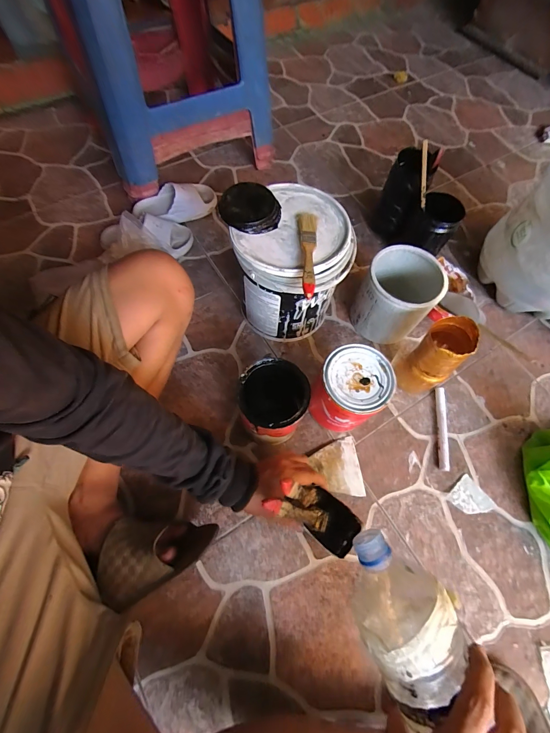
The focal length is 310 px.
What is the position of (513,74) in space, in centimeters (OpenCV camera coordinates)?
(86.2, -105.6, 111.9)

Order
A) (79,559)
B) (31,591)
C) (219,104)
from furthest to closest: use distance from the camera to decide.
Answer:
(219,104) → (79,559) → (31,591)

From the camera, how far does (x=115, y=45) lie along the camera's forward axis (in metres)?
0.488

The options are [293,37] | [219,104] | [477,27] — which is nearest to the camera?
[219,104]

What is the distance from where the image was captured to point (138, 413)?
1.065ft

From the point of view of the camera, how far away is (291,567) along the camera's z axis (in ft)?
1.494

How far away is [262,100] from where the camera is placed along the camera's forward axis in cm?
70.9

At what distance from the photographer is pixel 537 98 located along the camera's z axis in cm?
105.6

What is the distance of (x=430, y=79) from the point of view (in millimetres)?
1074

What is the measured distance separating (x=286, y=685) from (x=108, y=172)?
3.512 feet

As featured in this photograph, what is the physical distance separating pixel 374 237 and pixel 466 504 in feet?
1.911

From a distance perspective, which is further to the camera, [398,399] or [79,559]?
[398,399]

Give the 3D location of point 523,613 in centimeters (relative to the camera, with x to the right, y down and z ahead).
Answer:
(35.9, 35.7, 44.8)

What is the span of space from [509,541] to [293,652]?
0.365 m

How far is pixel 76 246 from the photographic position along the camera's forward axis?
0.669m

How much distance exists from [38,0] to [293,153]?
0.708m

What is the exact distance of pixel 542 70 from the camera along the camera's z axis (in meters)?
1.106

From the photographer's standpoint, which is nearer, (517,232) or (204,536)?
(204,536)

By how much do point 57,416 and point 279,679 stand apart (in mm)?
438

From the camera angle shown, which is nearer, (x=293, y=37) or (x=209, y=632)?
(x=209, y=632)

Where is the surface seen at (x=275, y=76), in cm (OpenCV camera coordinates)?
(0.2, -94.3, 100.7)

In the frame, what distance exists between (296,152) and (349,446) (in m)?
0.780

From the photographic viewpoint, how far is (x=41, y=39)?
0.773m
